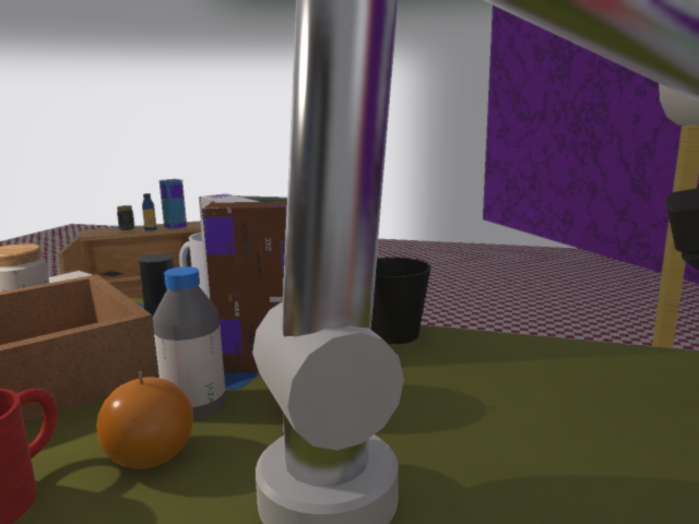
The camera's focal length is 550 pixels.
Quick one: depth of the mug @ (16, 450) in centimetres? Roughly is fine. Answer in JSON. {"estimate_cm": 38}
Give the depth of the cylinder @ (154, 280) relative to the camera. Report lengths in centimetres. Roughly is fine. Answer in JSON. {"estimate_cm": 76}
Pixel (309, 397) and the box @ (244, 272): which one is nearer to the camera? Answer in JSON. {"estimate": "pixel (309, 397)"}
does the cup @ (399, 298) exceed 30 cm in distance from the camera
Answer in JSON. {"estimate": true}
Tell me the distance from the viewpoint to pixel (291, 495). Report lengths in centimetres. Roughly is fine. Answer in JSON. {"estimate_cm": 35}
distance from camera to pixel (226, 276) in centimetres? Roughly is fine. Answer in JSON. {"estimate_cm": 57}
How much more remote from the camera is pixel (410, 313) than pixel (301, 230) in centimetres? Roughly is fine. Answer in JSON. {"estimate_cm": 33}
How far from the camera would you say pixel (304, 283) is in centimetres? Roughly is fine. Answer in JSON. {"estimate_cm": 33}
